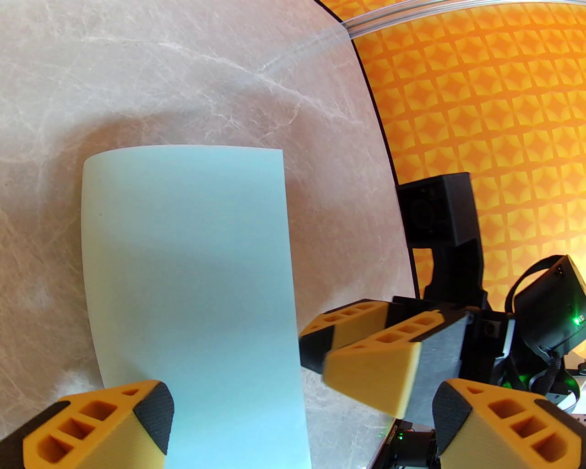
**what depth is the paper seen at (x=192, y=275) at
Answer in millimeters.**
104 millimeters

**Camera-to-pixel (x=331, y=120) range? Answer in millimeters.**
348 millimeters

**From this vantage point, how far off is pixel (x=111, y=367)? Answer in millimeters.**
93 millimeters

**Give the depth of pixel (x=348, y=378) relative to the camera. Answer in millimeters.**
120 millimeters

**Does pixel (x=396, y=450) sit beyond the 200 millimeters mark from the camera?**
Yep

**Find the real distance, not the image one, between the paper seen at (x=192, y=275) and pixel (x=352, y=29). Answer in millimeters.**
677 millimeters

